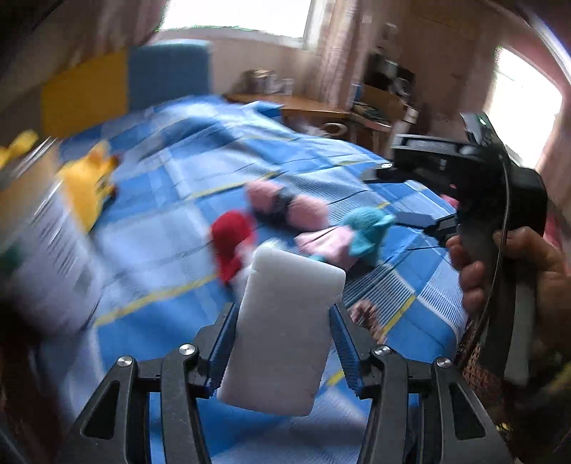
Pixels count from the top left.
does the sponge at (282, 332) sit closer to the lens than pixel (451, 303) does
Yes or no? Yes
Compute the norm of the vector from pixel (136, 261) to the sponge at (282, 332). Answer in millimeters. 203 millimetres
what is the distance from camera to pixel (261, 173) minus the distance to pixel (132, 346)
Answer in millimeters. 233 millimetres
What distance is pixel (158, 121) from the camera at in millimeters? 458 millimetres
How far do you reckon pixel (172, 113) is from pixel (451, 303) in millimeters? 757 millimetres
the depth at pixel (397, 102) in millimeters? 1474 millimetres
